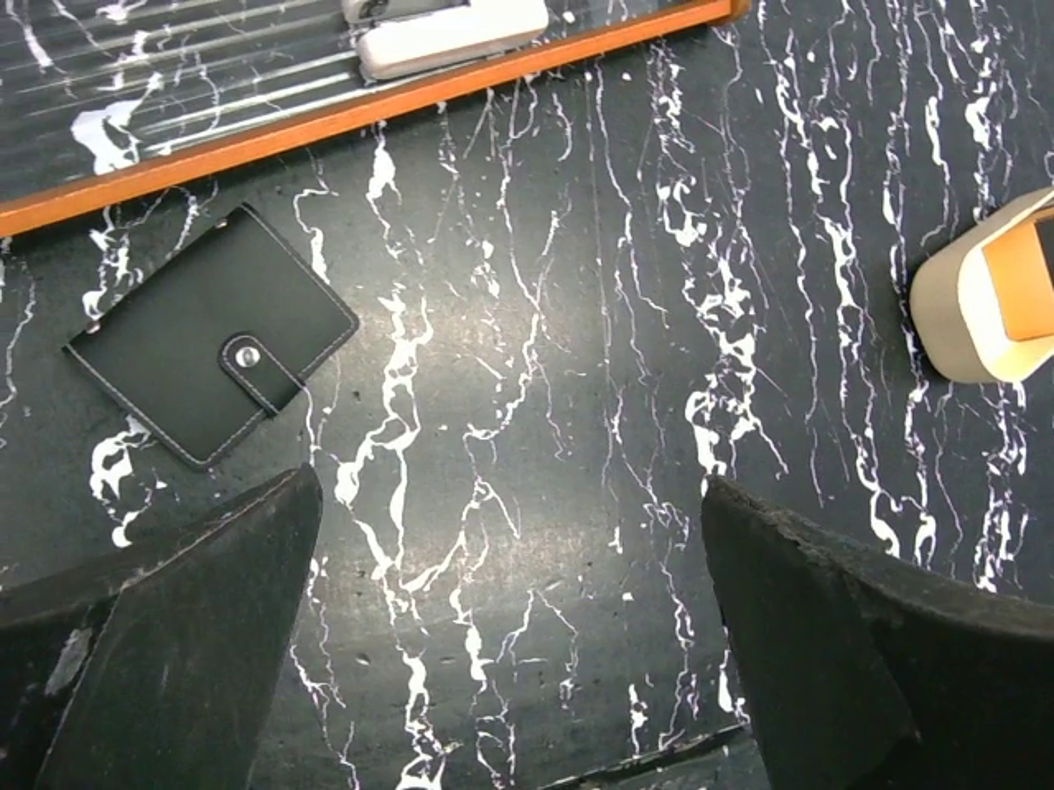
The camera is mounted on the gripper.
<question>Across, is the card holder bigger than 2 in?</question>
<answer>yes</answer>
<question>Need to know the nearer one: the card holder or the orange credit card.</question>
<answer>the card holder</answer>
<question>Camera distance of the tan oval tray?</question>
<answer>17.3 in</answer>
